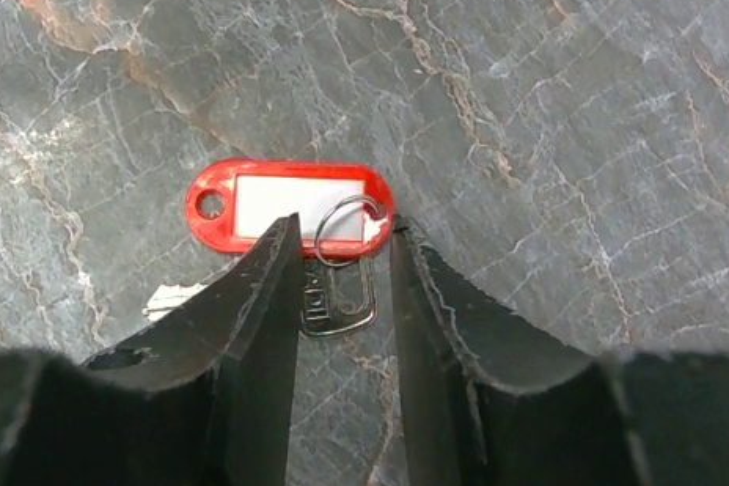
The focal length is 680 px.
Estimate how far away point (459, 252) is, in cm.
16.6
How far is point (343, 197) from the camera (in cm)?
15.9
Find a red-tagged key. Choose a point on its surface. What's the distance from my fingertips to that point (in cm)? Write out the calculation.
Where the fingertips would meet: pixel (344, 231), depth ≈ 15.0 cm
Red-tagged key: pixel (245, 192), depth ≈ 15.8 cm
Forward = object depth − fingertip depth = 15.8 − 15.0 = 0.8 cm
Right of the fingertips ≈ -2.3 cm
Down from the fingertips ≈ -0.8 cm
Straight-line distance = √(forward² + right² + down²) = √(0.8² + (-2.3)² + (-0.8)²) = 2.6 cm
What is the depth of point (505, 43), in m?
0.18
